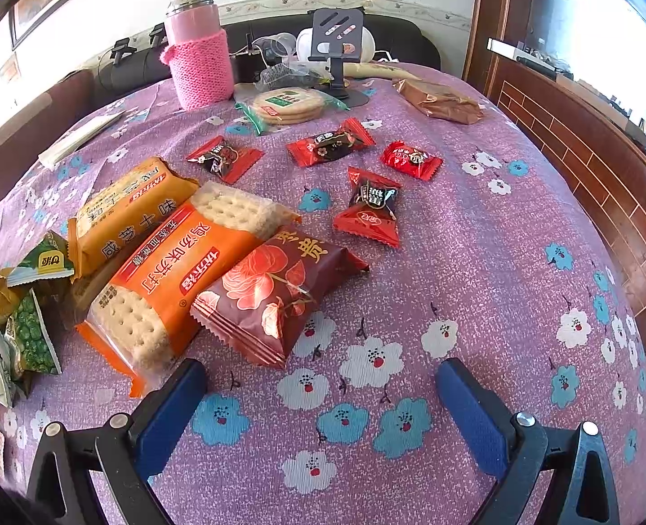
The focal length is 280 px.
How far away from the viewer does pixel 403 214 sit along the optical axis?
0.164 m

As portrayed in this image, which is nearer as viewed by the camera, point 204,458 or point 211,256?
point 204,458

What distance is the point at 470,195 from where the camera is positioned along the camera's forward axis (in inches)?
6.74

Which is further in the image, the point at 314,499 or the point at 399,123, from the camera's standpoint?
the point at 399,123

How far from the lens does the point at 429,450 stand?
86 mm

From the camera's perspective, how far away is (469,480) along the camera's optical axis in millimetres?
74

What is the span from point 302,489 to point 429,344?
0.083 meters

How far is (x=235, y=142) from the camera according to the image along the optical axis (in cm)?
21.3

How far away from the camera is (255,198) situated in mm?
145

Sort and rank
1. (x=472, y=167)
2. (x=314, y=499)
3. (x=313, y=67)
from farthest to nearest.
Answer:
(x=313, y=67)
(x=472, y=167)
(x=314, y=499)

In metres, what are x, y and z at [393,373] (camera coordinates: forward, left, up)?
(0.108, -0.030, -0.047)

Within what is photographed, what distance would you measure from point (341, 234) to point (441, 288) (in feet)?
0.202

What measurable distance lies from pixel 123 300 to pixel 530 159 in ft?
1.094

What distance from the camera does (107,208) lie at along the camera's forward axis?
0.443ft

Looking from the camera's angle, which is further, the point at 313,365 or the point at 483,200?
the point at 483,200

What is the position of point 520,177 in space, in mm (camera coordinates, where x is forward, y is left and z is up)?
(183, -167, 76)

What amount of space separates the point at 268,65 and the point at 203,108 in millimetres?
139

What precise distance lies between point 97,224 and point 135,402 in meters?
0.106

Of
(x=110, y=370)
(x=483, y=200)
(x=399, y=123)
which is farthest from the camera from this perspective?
(x=399, y=123)

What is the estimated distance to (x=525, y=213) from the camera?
0.522 ft

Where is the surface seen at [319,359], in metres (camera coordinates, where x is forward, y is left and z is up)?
(0.112, 0.001, -0.041)

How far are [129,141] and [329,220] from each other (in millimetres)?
261

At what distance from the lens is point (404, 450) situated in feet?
0.286
